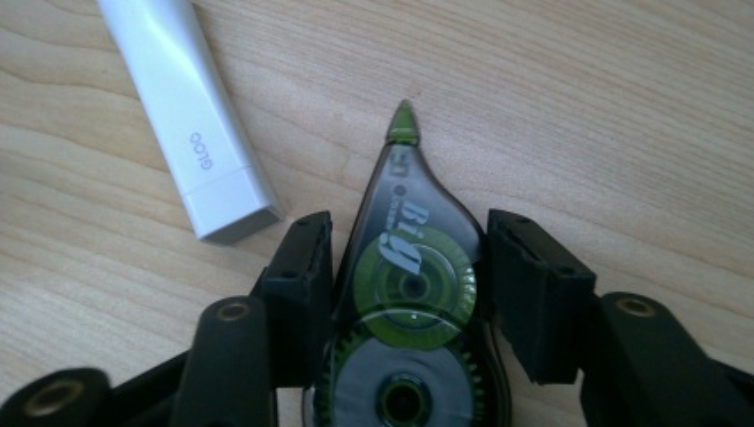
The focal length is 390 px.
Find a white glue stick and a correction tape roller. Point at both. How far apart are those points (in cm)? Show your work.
White glue stick: at (182, 116), depth ≈ 9.9 cm
Correction tape roller: at (409, 294), depth ≈ 8.3 cm
Offset across the image ≈ 7.1 cm
Depth offset = 9.9 − 8.3 = 1.6 cm
Distance = √(offset across the image² + depth offset²) = √(7.1² + 1.6²) = 7.3 cm
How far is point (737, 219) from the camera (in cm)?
11.4
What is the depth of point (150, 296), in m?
0.110
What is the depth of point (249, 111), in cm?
12.2
